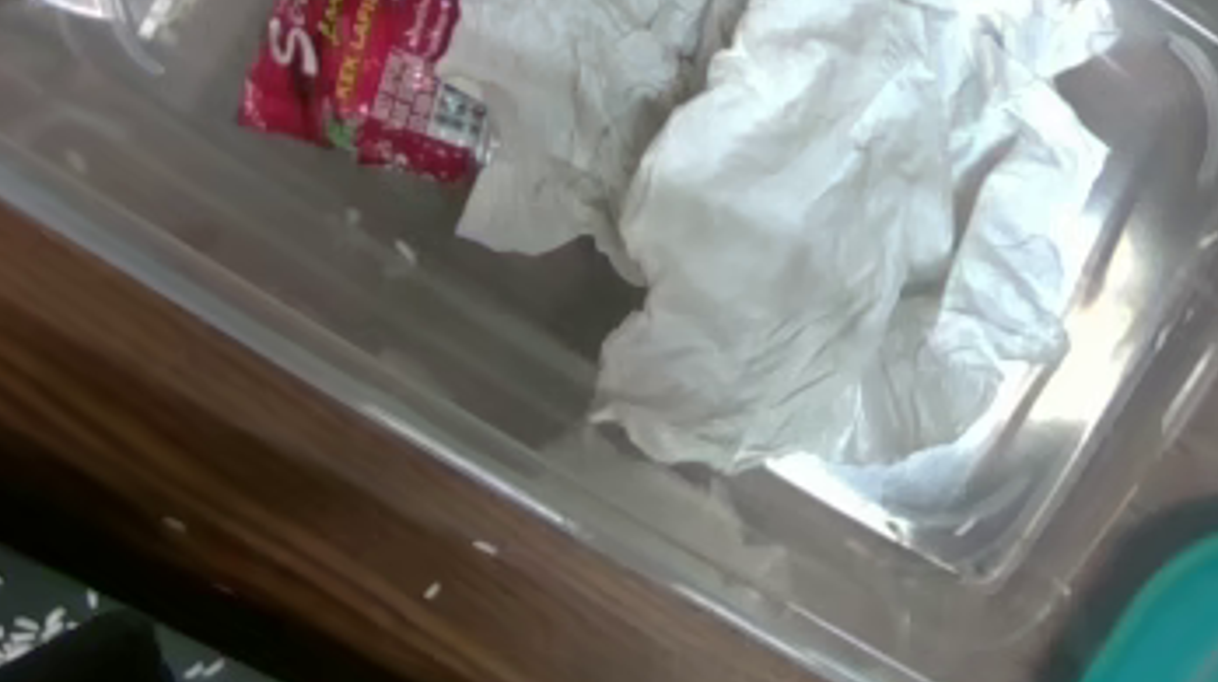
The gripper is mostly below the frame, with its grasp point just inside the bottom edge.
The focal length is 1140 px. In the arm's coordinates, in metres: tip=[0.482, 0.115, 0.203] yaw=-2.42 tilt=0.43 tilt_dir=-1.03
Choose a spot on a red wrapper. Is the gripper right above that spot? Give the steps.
Red wrapper: pixel (344, 85)
Going straight down, the gripper lands at: (654, 402)
Gap right in the image ≈ -0.071 m
Gap up in the image ≈ 0.073 m
Image right, in the arm's axes = (cos(yaw), sin(yaw)) = (cos(-2.42), sin(-2.42)) = (-0.751, -0.661)
Image up, in the arm's axes = (-sin(yaw), cos(yaw)) = (0.661, -0.751)
Move = gap right × image right + gap up × image up = -0.071 × (-0.751, -0.661) + 0.073 × (0.661, -0.751) = (0.102, -0.008) m
Goal = tip + move = (0.482, 0.115) + (0.102, -0.008) = (0.584, 0.107) m
Distance to move = √(0.102² + (-0.008)²) = 0.102 m
Lined up (within 0.02 m)? 0.102 ≥ 0.02, so no
